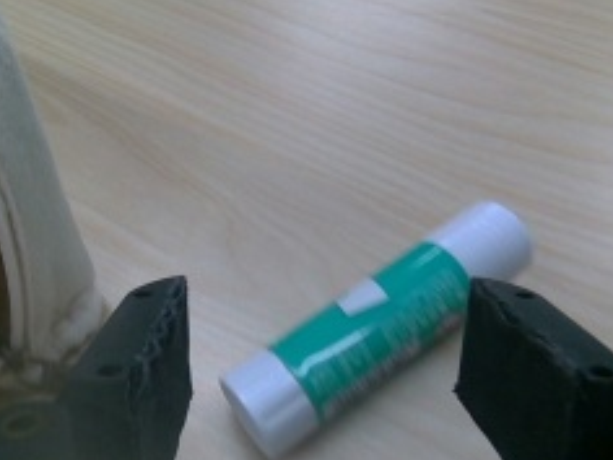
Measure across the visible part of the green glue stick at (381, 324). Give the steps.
True size: about 2.4 cm
Edge pixels: (355, 287), (407, 359)
Apparent size = sqrt((407 - 355)^2 + (359 - 287)^2) = 89 px
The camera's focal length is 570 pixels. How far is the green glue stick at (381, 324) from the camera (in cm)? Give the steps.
Depth = focal length * true size / apparent size = 570 * 2.4 / 89 = 15.4 cm
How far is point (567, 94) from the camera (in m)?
0.230
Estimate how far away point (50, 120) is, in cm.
23.5
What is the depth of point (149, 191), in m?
0.210
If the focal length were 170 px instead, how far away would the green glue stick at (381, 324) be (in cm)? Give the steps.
Depth = focal length * true size / apparent size = 170 * 2.4 / 89 = 4.6 cm
